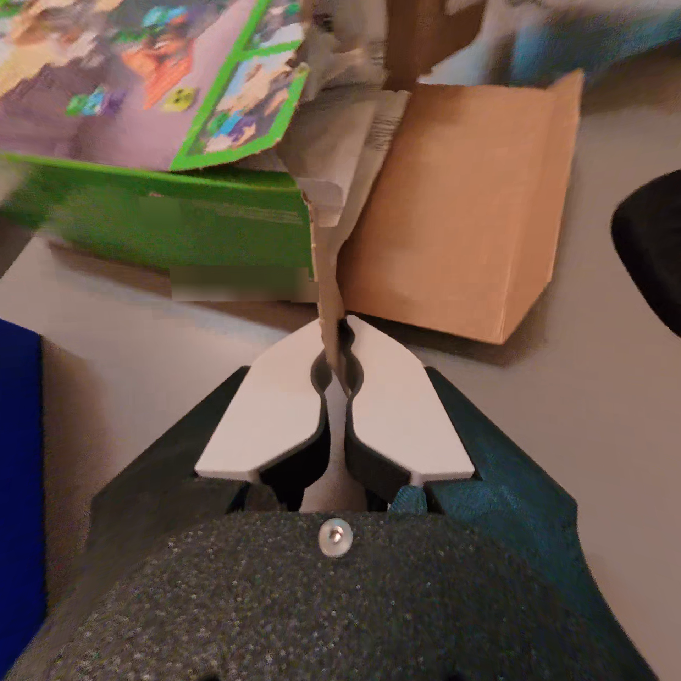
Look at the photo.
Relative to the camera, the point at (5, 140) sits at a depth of 5.1 inches.
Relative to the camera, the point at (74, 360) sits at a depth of 8.0 inches.
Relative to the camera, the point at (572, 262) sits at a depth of 7.5 inches.
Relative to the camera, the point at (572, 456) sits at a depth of 6.3 inches.
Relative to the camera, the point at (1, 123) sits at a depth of 5.2 inches.
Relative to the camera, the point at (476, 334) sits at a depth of 6.2 inches.
